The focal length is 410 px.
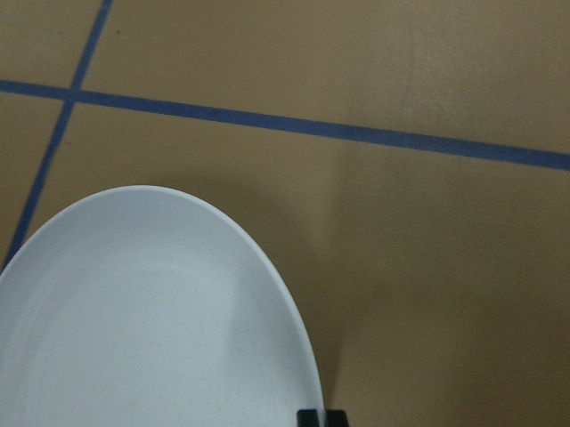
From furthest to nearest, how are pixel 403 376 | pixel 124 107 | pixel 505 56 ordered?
1. pixel 124 107
2. pixel 505 56
3. pixel 403 376

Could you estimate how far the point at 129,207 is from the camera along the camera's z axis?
0.764ft

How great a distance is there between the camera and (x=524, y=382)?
0.211 metres

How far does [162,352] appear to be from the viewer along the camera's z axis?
0.735 ft

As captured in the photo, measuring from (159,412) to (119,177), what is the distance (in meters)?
0.154

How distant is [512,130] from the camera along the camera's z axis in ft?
0.800

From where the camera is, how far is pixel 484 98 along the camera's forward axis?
0.251 metres

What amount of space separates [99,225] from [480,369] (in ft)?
0.733

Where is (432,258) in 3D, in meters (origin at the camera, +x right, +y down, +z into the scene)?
(0.083, 0.026, 0.233)

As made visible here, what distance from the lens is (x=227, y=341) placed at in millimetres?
215

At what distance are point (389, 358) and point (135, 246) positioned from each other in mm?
155

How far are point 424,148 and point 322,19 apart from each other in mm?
117

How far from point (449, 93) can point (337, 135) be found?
7.3 cm

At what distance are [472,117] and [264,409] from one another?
0.668 ft

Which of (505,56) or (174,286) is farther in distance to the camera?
(505,56)

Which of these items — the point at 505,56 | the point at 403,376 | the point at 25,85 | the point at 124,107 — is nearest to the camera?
the point at 403,376

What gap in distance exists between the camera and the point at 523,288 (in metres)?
0.222

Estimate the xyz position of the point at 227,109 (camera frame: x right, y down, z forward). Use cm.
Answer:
(-4.0, -7.0, 28.2)

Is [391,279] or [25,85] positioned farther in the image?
[25,85]

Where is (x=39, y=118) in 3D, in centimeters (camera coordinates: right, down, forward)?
(-18.7, -7.1, 31.1)

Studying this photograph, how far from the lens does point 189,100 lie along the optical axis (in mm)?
290

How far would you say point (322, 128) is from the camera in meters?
0.266

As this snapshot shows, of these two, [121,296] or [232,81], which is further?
[232,81]
